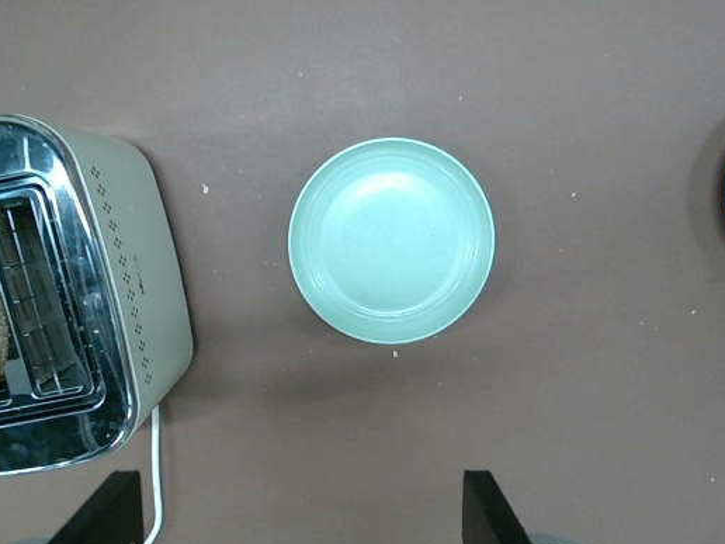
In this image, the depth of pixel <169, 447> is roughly 57 centimetres.
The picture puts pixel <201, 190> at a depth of 53 centimetres.
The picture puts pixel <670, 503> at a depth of 61 centimetres.
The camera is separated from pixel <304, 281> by 53 centimetres.
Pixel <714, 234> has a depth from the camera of 56 centimetres.
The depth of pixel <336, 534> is 59 centimetres.
